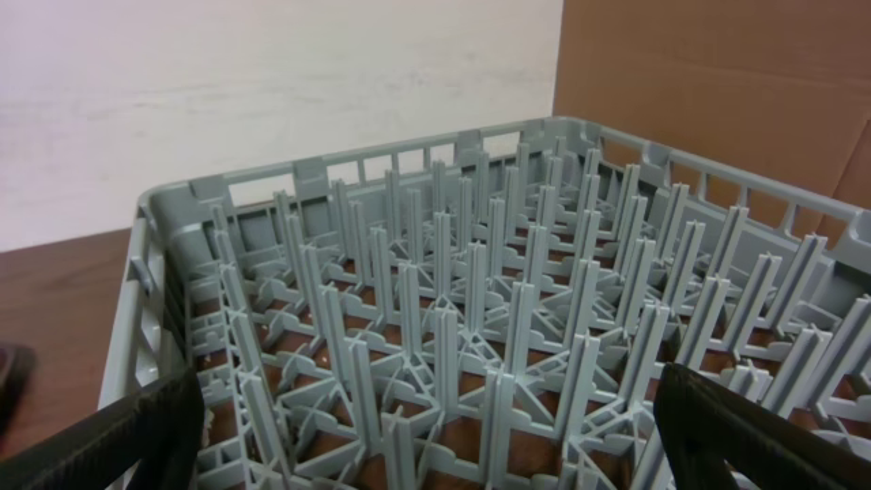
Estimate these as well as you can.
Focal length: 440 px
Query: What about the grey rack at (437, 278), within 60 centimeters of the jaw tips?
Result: yes
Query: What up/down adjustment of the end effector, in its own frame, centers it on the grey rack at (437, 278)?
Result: down: 11.3 centimeters
